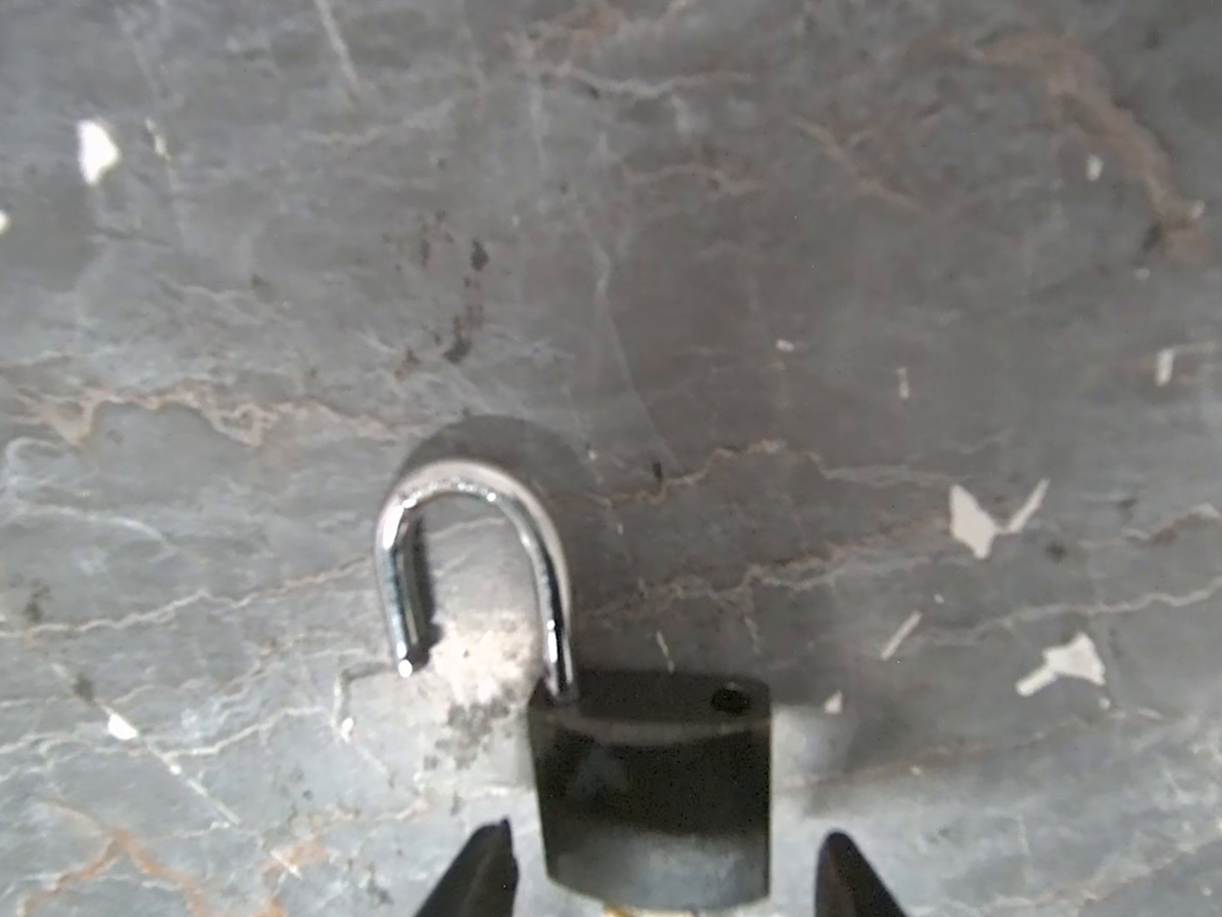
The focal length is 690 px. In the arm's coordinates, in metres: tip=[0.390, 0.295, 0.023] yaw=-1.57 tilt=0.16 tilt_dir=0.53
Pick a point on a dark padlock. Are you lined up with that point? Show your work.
Dark padlock: pixel (654, 747)
Going straight down, the gripper lands at: (655, 864)
Gap right in the picture ≈ 0.000 m
Gap up in the picture ≈ 0.020 m
Picture right, in the arm's axes = (cos(yaw), sin(yaw)) = (cos(-1.57), sin(-1.57)) = (0.001, -1.000)
Picture up, in the arm's axes = (-sin(yaw), cos(yaw)) = (1.000, 0.001)
Move = gap right × picture right + gap up × picture up = 0.000 × (0.001, -1.000) + 0.020 × (1.000, 0.001) = (0.020, 0.000) m
New position = tip + move = (0.390, 0.295) + (0.020, 0.000) = (0.410, 0.295) m
Length of the move = √(0.020² + 0.000²) = 0.02000 m
Lined up (within 0.02 m)? 0.02000 ≥ 0.02, so no
